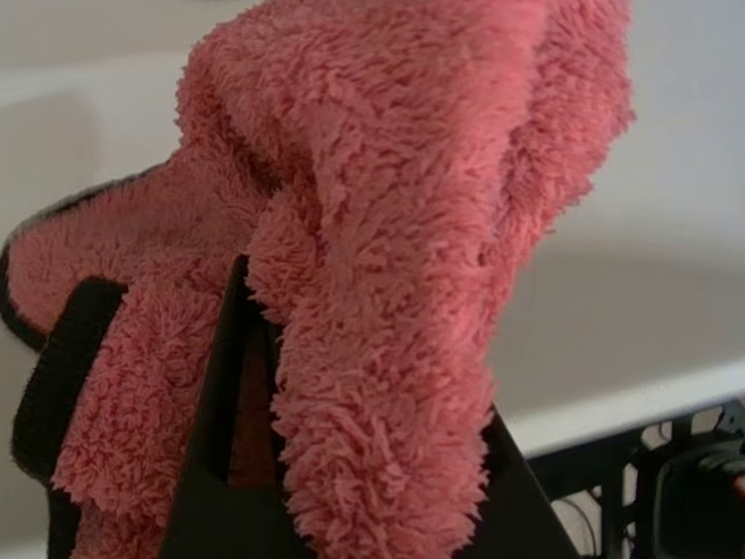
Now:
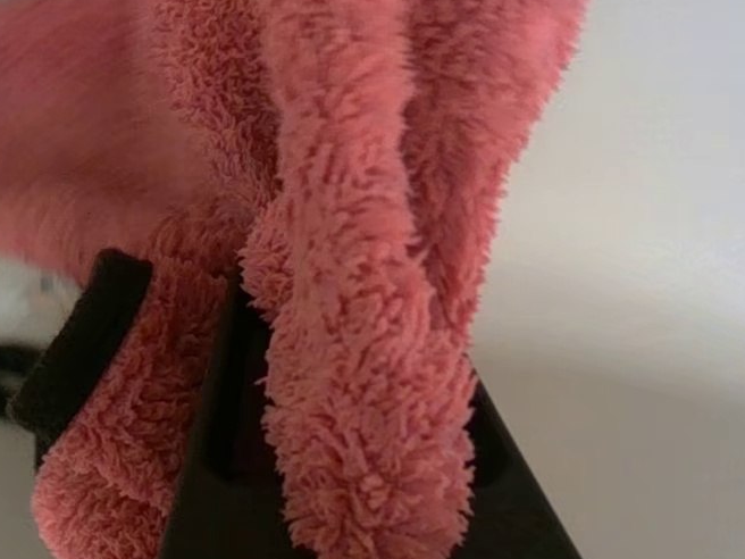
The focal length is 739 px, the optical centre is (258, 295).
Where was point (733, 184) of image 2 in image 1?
[680, 150]
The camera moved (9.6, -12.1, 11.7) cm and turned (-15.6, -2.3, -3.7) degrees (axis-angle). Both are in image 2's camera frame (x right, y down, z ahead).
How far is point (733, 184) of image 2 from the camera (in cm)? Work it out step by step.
Same point in image 1: (680, 150)
Lens distortion: small
Corrected for the turn = (680, 150) rotated by (15.6, 2.3, 3.7) degrees = (779, -50)
Parallax in y = -50 - 184 = -234 px
Pixels from centre = -50 - 295 = -345 px
Depth = (focal length * move down - pixels from centre * move ahead) / parallax = (739 * (-12.1) - (-345) * 11.7) / (-234) = (-8941.9 - (-4036.5)) / (-234) = -4905.4 / (-234) = 21.0 cm
